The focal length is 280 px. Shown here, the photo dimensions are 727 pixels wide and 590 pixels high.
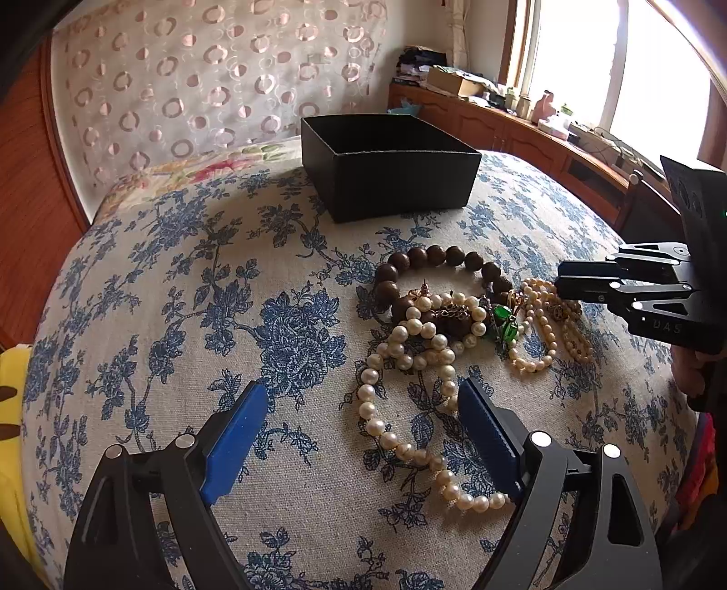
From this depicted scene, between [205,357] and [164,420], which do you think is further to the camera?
[205,357]

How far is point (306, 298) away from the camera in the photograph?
0.16 m

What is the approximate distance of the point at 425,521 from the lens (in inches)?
3.47

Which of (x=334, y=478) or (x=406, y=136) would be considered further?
(x=406, y=136)

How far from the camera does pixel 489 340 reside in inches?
5.78

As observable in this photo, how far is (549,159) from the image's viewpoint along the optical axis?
37.95 inches

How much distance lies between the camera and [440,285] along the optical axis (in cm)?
17.0

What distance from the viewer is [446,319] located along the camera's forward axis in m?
0.14

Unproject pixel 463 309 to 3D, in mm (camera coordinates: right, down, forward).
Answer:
(51, 0, 137)

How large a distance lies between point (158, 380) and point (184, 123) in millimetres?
2014

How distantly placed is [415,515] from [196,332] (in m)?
0.14

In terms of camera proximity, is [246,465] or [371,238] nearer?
[246,465]

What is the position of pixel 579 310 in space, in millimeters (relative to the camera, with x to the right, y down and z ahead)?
(161, 1, 163)

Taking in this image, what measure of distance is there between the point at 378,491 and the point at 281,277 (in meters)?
0.13

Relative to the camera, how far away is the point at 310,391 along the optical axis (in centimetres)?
12.3

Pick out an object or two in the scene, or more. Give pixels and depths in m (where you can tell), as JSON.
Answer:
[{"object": "blue floral cloth", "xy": [227, 318], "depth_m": 0.145}, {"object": "cream bead strand", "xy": [545, 336]}, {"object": "patterned curtain", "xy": [205, 77]}, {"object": "brown wooden bead bracelet", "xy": [436, 259]}, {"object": "open black box", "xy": [386, 168], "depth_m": 0.179}]

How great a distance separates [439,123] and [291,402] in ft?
6.31

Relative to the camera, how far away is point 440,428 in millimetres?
116
